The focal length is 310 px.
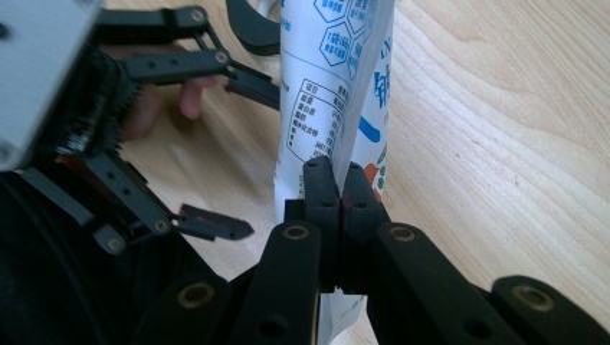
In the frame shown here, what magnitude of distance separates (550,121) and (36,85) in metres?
0.296

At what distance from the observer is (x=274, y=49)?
0.537 ft

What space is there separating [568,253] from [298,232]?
250 mm

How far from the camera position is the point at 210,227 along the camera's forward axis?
6.51 inches

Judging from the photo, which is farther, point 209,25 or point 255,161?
point 255,161

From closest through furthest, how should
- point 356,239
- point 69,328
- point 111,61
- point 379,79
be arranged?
point 356,239
point 379,79
point 111,61
point 69,328

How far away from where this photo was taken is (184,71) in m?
0.153

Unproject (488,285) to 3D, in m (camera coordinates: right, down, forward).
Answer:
(0.136, 0.084, 0.230)

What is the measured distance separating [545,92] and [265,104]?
205 mm

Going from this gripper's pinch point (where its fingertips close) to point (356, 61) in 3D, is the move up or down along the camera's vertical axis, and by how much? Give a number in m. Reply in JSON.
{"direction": "up", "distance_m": 0.048}

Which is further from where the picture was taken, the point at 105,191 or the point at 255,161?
the point at 255,161

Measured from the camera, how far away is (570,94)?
0.226 metres

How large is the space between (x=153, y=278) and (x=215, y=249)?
3.39 inches

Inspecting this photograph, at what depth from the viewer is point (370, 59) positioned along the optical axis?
3.70 inches

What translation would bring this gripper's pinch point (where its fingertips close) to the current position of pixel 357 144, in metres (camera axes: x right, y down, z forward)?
(0.013, -0.018, 0.017)

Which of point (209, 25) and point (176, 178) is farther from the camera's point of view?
point (176, 178)

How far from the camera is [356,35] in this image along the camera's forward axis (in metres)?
0.114

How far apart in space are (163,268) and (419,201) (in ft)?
0.759

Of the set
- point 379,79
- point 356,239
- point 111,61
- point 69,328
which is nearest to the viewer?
point 356,239

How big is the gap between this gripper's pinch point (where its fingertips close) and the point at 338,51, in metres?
0.053

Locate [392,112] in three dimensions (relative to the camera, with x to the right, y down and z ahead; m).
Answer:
(0.065, -0.045, 0.234)

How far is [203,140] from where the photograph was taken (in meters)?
0.244

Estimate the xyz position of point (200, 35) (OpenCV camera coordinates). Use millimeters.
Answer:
(-54, -71, 161)

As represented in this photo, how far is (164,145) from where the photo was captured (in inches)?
9.67

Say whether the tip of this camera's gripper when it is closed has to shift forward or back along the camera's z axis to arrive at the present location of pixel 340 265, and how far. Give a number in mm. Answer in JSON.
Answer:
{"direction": "back", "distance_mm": 28}

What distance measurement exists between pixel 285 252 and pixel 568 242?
0.841ft

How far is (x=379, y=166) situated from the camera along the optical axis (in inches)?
5.60
